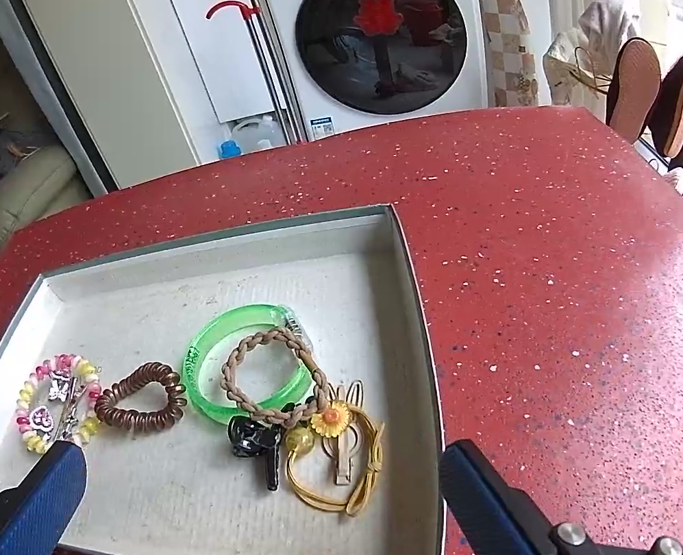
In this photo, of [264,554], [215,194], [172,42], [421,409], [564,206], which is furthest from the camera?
[172,42]

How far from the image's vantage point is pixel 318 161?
40.2 cm

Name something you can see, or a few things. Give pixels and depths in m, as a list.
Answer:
- shallow white tray (164, 515): 0.168 m
- red desk (581, 337): 0.215 m
- jewelry (273, 405): 0.193 m

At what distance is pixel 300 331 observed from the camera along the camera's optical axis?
225mm

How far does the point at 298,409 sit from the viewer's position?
181 mm

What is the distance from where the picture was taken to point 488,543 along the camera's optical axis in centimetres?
7.6

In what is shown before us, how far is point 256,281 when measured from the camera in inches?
11.16

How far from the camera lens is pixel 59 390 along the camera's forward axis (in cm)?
22.3

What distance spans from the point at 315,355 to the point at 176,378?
0.077 metres

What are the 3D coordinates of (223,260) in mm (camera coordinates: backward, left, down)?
(-289, 82, -13)

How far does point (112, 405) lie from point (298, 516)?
0.124m

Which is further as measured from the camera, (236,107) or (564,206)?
(236,107)

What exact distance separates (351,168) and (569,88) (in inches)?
31.46

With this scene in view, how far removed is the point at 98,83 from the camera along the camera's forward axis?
84.0 cm

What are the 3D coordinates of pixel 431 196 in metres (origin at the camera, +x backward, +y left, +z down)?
(-0.330, -0.074, -0.065)

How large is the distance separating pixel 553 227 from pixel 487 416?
0.164 m

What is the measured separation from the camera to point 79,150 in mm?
964

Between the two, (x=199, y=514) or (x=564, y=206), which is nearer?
(x=199, y=514)
